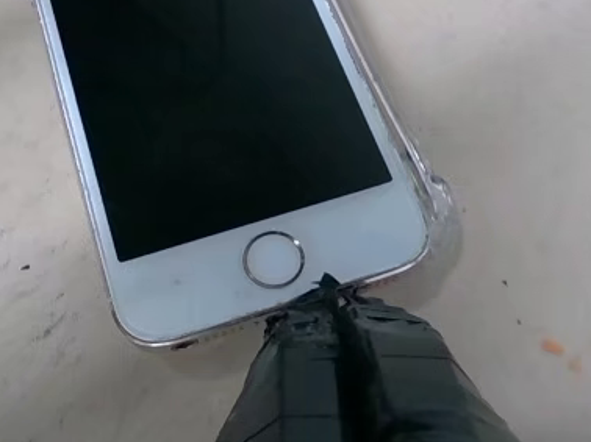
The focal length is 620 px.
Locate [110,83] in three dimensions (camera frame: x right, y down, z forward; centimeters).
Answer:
(-3.8, -2.8, 12.8)

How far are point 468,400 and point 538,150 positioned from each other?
3.20 inches

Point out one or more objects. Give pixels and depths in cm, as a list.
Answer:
- home button (274,258): 11.1 cm

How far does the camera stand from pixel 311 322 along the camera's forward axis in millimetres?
84

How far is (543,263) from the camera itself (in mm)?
123

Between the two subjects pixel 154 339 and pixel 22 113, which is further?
pixel 22 113

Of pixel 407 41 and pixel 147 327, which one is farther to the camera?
pixel 407 41

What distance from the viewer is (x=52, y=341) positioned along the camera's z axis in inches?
4.59

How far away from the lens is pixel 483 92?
13.8 centimetres

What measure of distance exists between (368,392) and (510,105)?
91mm

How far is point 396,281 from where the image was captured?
0.117m

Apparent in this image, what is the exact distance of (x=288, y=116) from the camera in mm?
123

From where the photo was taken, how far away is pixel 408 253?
0.115 metres

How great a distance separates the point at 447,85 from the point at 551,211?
0.035 metres

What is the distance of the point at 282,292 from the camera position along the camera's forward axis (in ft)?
0.358

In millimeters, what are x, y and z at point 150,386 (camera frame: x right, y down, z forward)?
(-27, 31, 112)

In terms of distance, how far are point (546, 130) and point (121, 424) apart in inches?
4.17

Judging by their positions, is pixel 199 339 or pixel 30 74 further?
pixel 30 74
